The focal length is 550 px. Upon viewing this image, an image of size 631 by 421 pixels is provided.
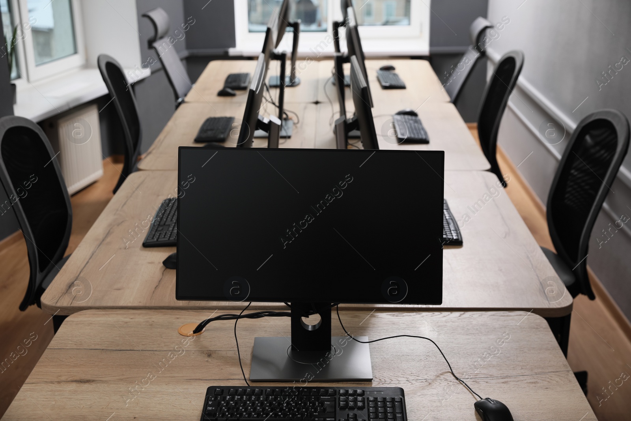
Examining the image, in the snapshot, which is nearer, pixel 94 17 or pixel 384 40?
pixel 94 17

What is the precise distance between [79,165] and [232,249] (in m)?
3.05

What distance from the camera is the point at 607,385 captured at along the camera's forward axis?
7.31 feet

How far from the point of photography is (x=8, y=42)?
342 centimetres

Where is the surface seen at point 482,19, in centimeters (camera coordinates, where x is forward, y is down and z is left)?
(365, -126, -110)

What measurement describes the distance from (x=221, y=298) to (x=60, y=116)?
2.94 meters

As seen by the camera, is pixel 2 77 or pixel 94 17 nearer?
pixel 2 77

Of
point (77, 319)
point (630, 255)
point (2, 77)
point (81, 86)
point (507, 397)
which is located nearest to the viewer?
point (507, 397)

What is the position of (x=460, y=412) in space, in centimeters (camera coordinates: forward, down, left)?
(110, 40, -29)

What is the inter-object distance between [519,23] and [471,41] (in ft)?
2.57

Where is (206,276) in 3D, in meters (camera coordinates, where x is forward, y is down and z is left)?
(1.17, 0.14, 0.23)

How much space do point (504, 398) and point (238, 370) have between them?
1.85ft

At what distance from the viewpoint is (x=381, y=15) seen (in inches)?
212

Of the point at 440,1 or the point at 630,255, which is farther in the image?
the point at 440,1

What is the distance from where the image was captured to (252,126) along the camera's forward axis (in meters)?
1.76

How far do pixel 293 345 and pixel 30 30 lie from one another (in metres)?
3.29

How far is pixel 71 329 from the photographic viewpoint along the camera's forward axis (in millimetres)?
1337

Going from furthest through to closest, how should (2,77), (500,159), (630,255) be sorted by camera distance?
(500,159) > (2,77) > (630,255)

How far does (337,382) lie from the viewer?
3.90 feet

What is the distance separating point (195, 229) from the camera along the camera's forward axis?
116 centimetres

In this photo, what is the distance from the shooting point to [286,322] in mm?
1372

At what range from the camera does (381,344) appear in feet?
4.25

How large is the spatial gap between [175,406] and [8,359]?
1.60m
